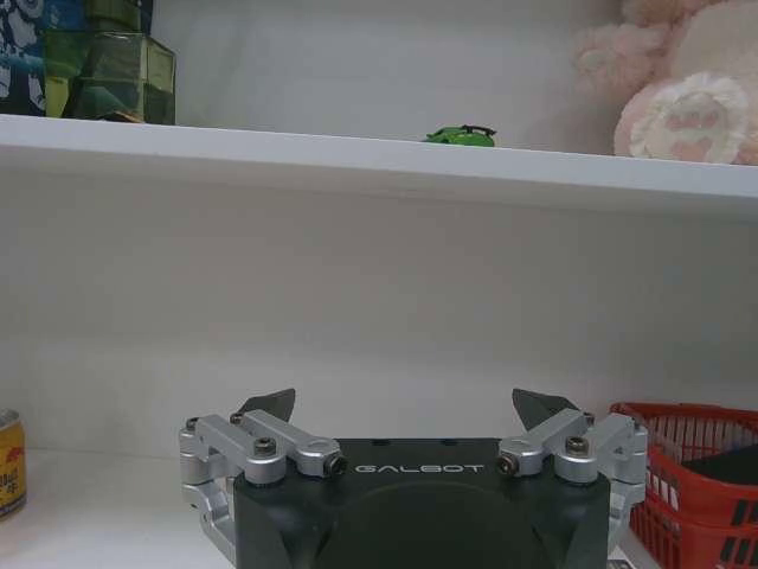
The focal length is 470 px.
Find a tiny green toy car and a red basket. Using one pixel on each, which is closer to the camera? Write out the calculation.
Tiny green toy car: pixel (461, 135), depth ≈ 32.7 cm
Red basket: pixel (693, 478), depth ≈ 37.3 cm
Depths: 32.7 < 37.3
Answer: tiny green toy car
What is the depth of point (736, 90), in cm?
29.2
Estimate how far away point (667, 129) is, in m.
0.306
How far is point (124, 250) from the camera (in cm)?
52.8
